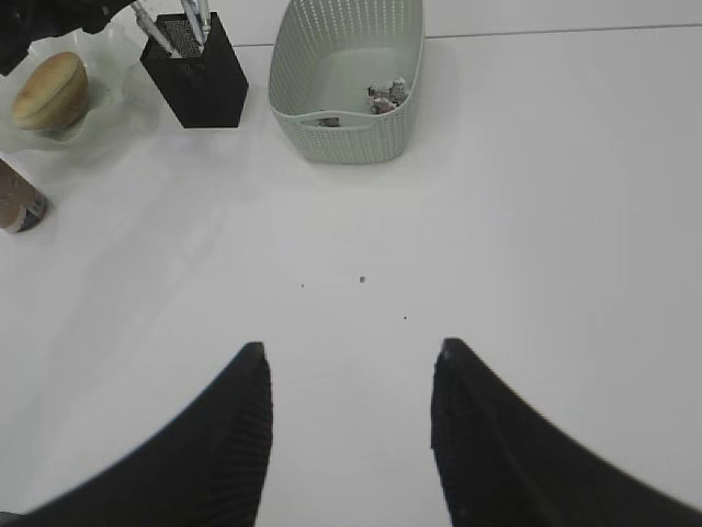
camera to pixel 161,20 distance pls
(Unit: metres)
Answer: Pixel 161,20 sits about 0.601 m away.
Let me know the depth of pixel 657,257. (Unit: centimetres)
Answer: Pixel 657,257 sits about 49.4 cm away.
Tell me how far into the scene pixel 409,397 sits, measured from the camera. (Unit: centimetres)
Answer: Maybe 47.0 cm.
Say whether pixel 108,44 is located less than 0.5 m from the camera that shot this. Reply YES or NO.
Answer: NO
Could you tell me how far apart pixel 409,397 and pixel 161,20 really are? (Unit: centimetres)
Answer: Straight line: 48.1 cm.
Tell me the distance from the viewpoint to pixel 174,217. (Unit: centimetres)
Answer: It's 60.5 cm away.
